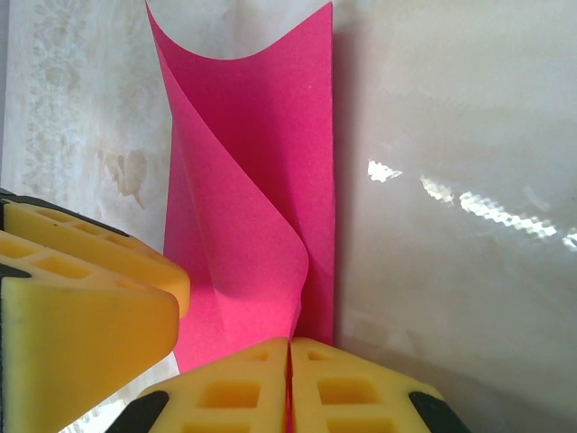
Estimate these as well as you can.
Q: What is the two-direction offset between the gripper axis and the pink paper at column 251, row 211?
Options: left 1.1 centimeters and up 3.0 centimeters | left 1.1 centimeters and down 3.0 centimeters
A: left 1.1 centimeters and up 3.0 centimeters
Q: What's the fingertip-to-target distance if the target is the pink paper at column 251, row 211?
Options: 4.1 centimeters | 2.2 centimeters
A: 4.1 centimeters
